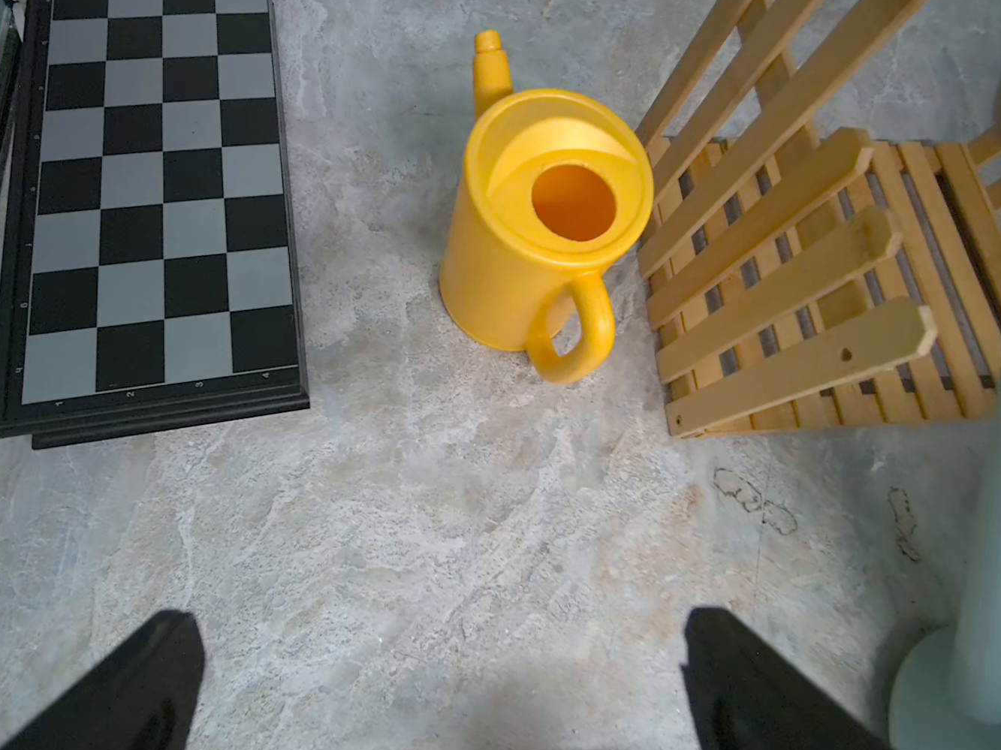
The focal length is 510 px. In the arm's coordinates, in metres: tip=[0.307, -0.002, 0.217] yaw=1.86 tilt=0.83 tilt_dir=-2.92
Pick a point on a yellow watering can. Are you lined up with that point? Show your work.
Yellow watering can: pixel (557, 187)
Where the gripper would land if it went straight down: (412, 577)
Error right in the image ≈ 0.068 m
Error up in the image ≈ 0.176 m
Image right, in the arm's axes = (cos(yaw), sin(yaw)) = (cos(1.86), sin(1.86)) = (-0.285, 0.958)
Image up, in the arm's axes = (-sin(yaw), cos(yaw)) = (-0.958, -0.285)
Move = error right × image right + error up × image up = 0.068 × (-0.285, 0.958) + 0.176 × (-0.958, -0.285) = (-0.188, 0.015) m
New position = tip + move = (0.307, -0.002) + (-0.188, 0.015) = (0.119, 0.013) m
Length of the move = √((-0.188)² + 0.015²) = 0.189 m
Lined up (within 0.02 m)? 0.189 ≥ 0.02, so no
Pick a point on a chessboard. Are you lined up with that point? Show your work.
Chessboard: pixel (146, 334)
Where the gripper would land if it went straight down: (412, 577)
Error right in the image ≈ -0.152 m
Error up in the image ≈ 0.120 m
Image right, in the arm's axes = (cos(yaw), sin(yaw)) = (cos(1.86), sin(1.86)) = (-0.285, 0.958)
Image up, in the arm's axes = (-sin(yaw), cos(yaw)) = (-0.958, -0.285)
Move = error right × image right + error up × image up = -0.152 × (-0.285, 0.958) + 0.120 × (-0.958, -0.285) = (-0.072, -0.180) m
New position = tip + move = (0.307, -0.002) + (-0.072, -0.180) = (0.235, -0.182) m
Length of the move = √((-0.072)² + (-0.180)²) = 0.194 m
Lined up (within 0.02 m)? 0.194 ≥ 0.02, so no
